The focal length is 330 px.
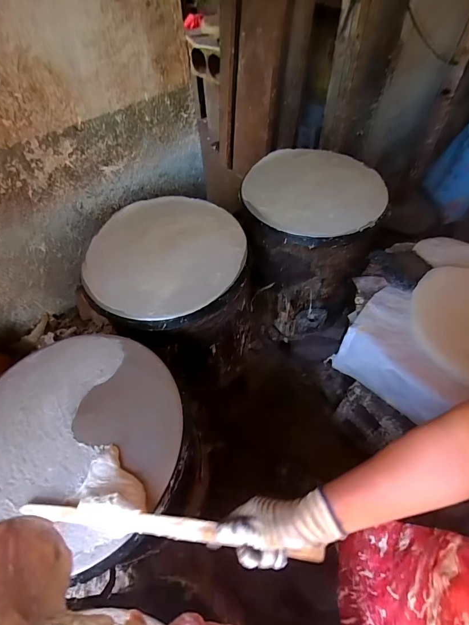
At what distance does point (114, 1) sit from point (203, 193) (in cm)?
52.2

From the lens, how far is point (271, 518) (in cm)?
40.1

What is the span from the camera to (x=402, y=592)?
1.343 ft

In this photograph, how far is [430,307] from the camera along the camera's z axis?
901 mm

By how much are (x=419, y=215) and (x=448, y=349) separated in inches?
42.09

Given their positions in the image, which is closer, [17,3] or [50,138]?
[17,3]

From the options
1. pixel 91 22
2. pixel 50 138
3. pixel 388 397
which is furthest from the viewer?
pixel 388 397

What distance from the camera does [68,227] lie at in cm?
91.8

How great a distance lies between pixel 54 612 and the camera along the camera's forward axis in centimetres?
28.3

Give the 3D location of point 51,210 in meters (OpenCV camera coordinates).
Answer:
(-0.476, -0.266, 0.858)

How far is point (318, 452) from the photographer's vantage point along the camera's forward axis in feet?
4.04

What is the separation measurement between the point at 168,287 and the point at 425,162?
1437 mm

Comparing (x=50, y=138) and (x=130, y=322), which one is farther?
(x=50, y=138)

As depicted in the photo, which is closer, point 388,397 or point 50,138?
point 50,138

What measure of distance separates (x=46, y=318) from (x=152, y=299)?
570 millimetres

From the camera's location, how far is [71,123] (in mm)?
751

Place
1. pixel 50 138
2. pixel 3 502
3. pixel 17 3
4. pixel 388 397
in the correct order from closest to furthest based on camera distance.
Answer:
pixel 3 502 → pixel 17 3 → pixel 50 138 → pixel 388 397

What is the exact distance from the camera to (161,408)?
0.57 m

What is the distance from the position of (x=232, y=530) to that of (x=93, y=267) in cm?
57.2

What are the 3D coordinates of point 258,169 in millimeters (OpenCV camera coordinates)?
(67, -394, 909)

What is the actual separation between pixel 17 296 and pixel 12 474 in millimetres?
614

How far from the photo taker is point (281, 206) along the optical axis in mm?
838

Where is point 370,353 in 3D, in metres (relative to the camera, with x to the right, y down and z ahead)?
(0.344, 0.104, 0.841)
